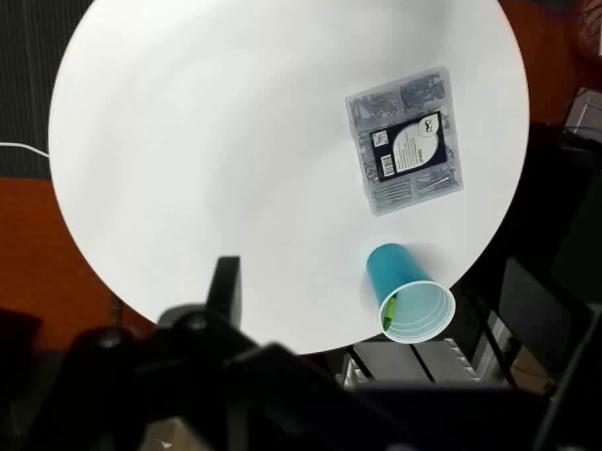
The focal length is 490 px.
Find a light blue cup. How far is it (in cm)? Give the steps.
Location: (423, 316)
Edge pixels: (367, 264), (439, 333)
Apparent size = sqrt((439 - 367)^2 + (333 - 264)^2) = 100 px
True size: about 12.6 cm
Depth = focal length * true size / apparent size = 490 * 12.6 / 100 = 61.7 cm
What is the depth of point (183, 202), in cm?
62.0
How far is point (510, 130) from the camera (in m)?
0.613
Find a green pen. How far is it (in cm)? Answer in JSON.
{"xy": [391, 302], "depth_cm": 61.8}
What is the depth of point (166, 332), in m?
0.116
